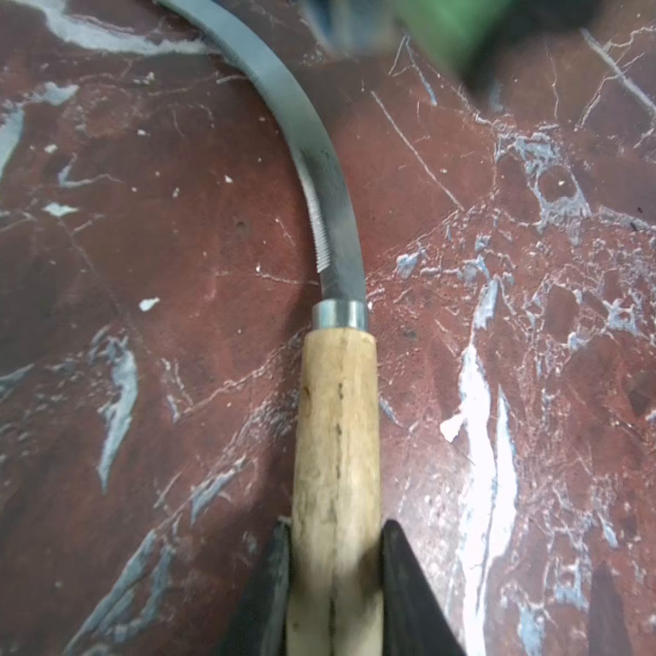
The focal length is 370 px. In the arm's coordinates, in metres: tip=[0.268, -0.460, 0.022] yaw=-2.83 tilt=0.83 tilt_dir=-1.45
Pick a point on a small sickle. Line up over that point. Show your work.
Small sickle: at (337, 408)
Spot straight below the gripper: (335, 535)
Error right in the picture ≈ -0.002 m
Error up in the picture ≈ 0.028 m
Picture right, in the arm's axes = (cos(yaw), sin(yaw)) = (cos(-2.83), sin(-2.83)) = (-0.952, -0.307)
Picture up, in the arm's axes = (-sin(yaw), cos(yaw)) = (0.307, -0.952)
Move = error right * picture right + error up * picture up = -0.002 * (-0.952, -0.307) + 0.028 * (0.307, -0.952) = (0.010, -0.026) m
New position = tip + move = (0.268, -0.460) + (0.010, -0.026) = (0.278, -0.486) m
Length of the move = sqrt(0.010^2 + (-0.026)^2) = 0.028 m
Already lined up (within 0.02 m)? 0.028 >= 0.02, so no
